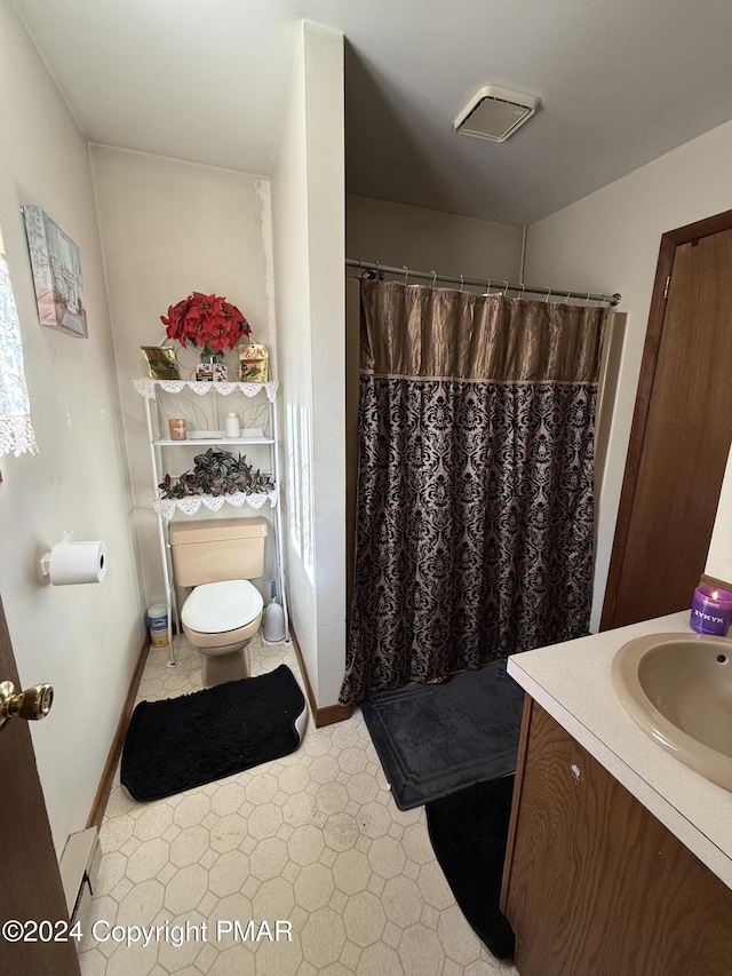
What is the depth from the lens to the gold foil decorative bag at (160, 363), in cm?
191.0
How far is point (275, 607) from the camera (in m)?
2.27
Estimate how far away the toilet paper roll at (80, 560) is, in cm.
110.5
